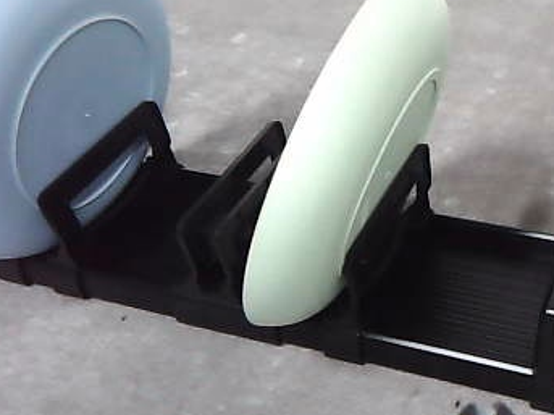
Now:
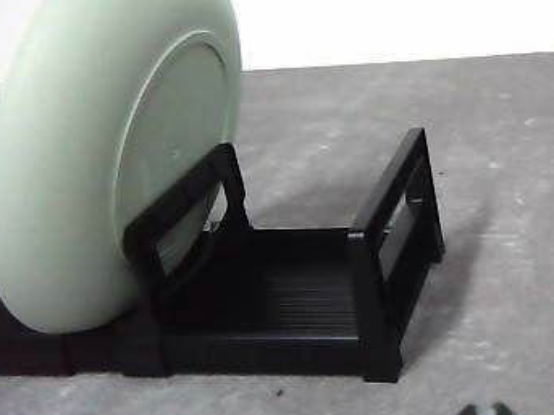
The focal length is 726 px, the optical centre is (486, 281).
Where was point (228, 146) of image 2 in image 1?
[424, 146]
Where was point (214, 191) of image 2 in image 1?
[407, 188]
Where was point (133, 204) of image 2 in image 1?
[354, 236]
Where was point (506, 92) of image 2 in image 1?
out of view
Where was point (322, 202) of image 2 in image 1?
[489, 170]
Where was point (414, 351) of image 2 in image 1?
out of view
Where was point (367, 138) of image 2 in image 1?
[533, 85]
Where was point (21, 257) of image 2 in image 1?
[271, 297]
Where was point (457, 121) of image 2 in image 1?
out of view
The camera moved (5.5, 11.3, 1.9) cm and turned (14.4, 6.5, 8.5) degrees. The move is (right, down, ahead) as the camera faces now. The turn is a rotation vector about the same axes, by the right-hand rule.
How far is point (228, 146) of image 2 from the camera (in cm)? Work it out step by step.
Same point in image 1: (424, 146)
Lens distortion: small
Corrected for the turn = (424, 146) rotated by (-14.4, -6.5, -8.5) degrees = (335, 346)
Shift in y = 346 - 146 = 200 px
Pixels from centre = 346 - 281 = 65 px
Depth = (focal length × move down - pixels from centre × move ahead) / shift = (726 × 11.3 - 65 × 1.9) / 200 = (8203.8 - 123.5) / 200 = 8080.3 / 200 = 40.4 cm
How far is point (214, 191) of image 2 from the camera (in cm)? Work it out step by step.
Same point in image 1: (407, 188)
Lens distortion: small
Corrected for the turn = (407, 188) rotated by (-14.4, -6.5, -8.5) degrees = (322, 390)
Shift in y = 390 - 191 = 199 px
Pixels from centre = 390 - 281 = 109 px
Depth = (focal length × move down - pixels from centre × move ahead) / shift = (726 × 11.3 - 109 × 1.9) / 199 = (8203.8 - 207.1) / 199 = 7996.7 / 199 = 40.2 cm
